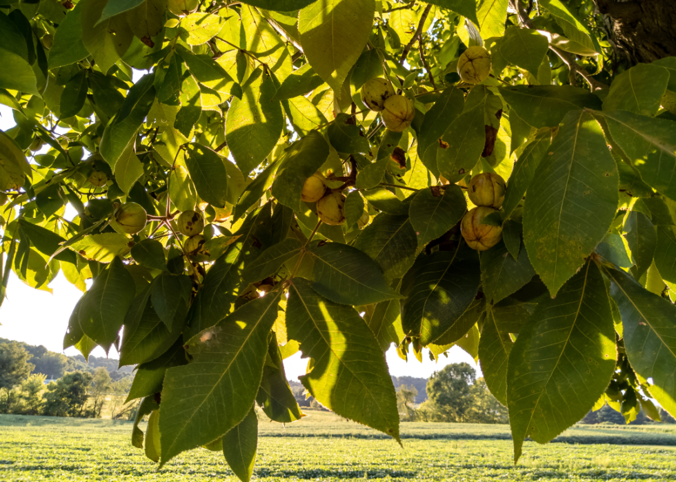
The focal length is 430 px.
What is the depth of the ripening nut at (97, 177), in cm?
177.0
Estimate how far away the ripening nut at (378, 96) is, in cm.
71.4
